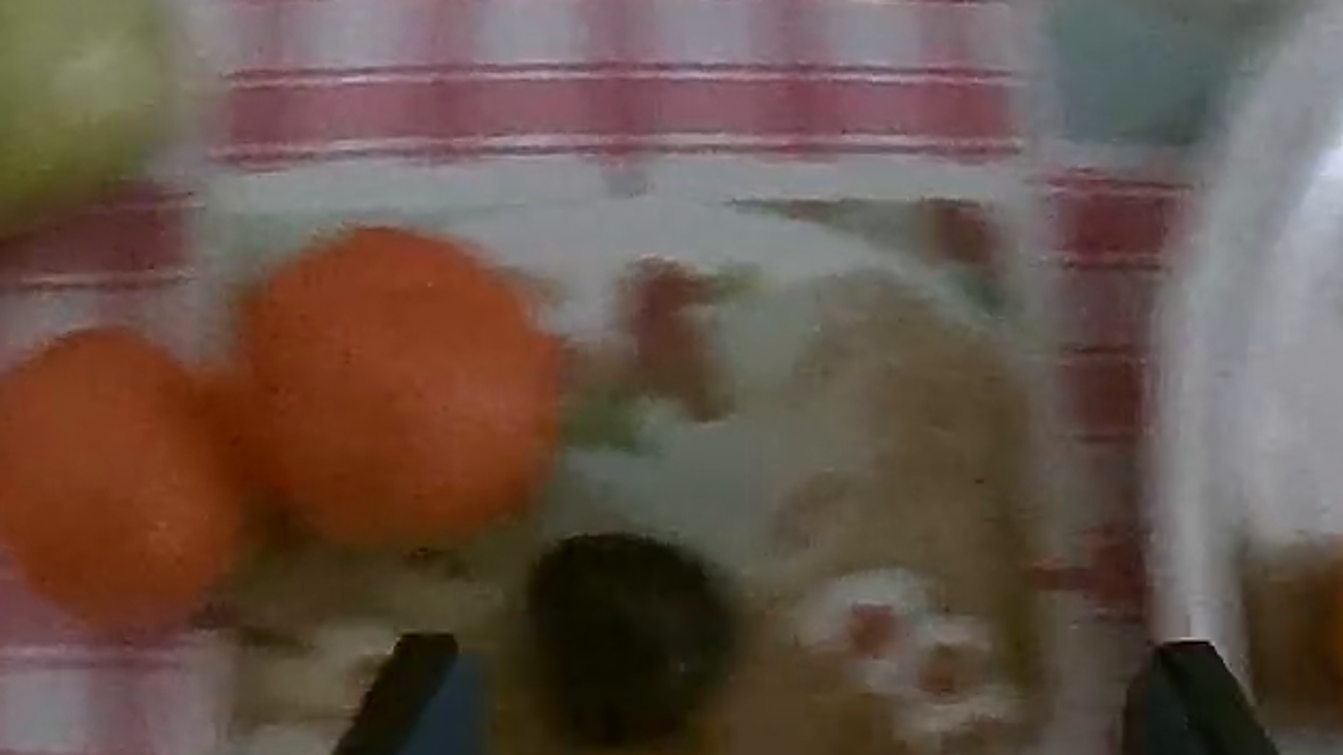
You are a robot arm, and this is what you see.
(1) If the green tomato-like fruit at (16,95) were slid straight up to the top edge of the photo, would it still be in the left half?
Solution: yes
(2) From the viewpoint of someone standing in front of the camera but facing toward the lens, on which side, right or left, does the green tomato-like fruit at (16,95) sit relative to the orange at (407,375)?
Solution: right
